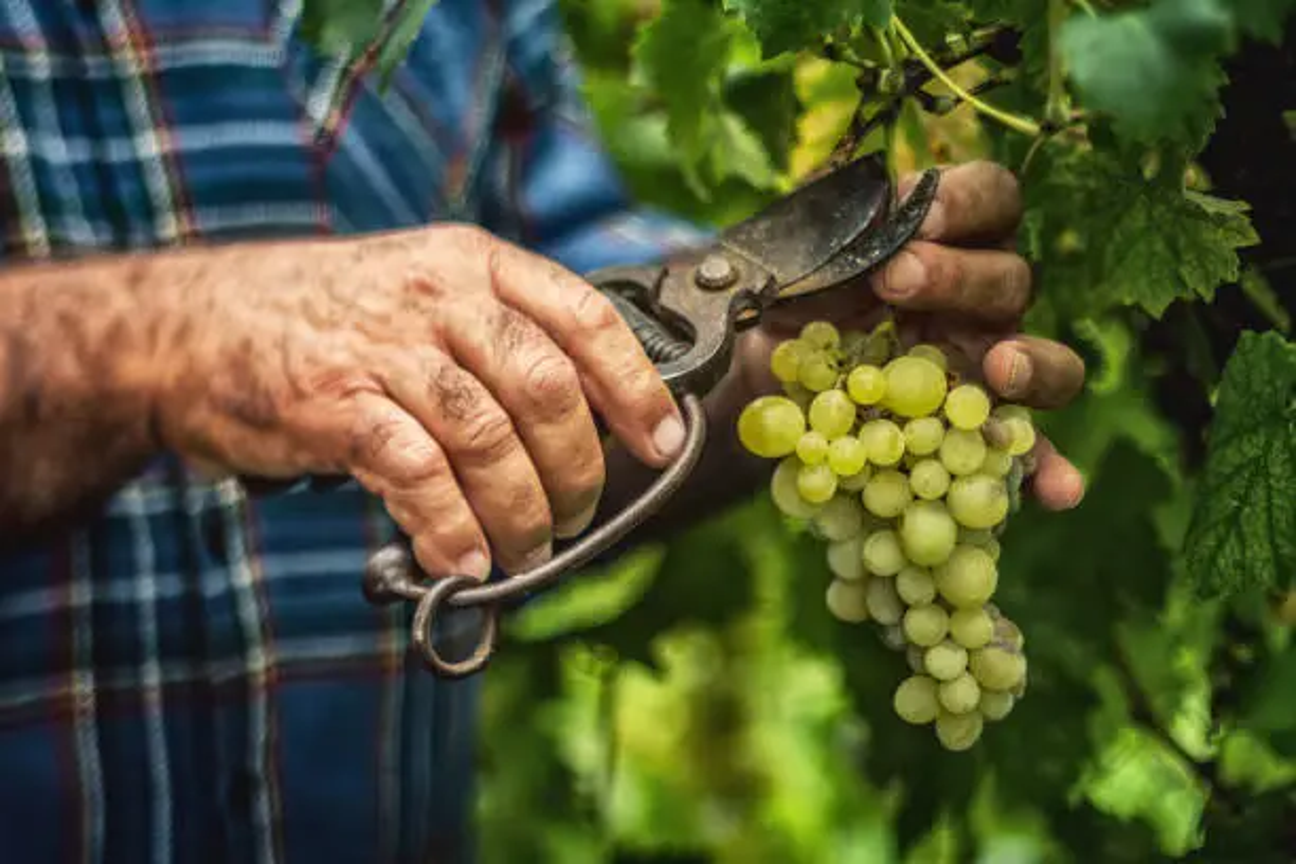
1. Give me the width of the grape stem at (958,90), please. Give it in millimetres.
3 millimetres
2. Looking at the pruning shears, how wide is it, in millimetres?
51 millimetres
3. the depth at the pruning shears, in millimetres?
717 millimetres
